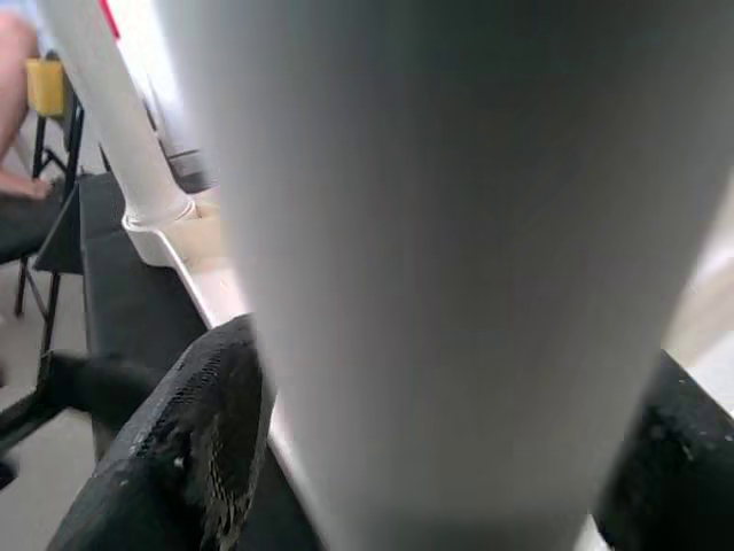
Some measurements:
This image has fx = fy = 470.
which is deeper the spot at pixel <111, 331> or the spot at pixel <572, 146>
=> the spot at pixel <111, 331>
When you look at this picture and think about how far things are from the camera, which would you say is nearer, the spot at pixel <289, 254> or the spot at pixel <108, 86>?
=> the spot at pixel <289, 254>
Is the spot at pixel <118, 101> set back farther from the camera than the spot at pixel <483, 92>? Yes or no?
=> yes
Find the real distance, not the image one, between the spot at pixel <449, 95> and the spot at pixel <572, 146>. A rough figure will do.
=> 12 millimeters
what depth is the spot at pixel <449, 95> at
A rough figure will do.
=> 40 millimeters
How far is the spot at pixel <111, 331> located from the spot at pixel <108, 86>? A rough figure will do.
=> 176 millimeters
